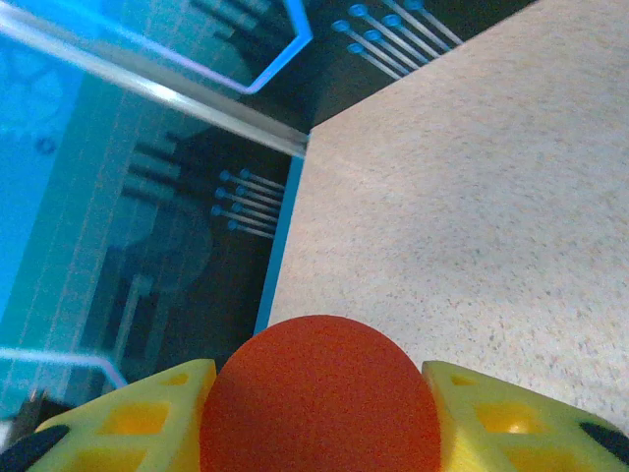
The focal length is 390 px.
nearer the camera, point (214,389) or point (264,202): point (214,389)
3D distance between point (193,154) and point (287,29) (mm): 322
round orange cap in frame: Yes.
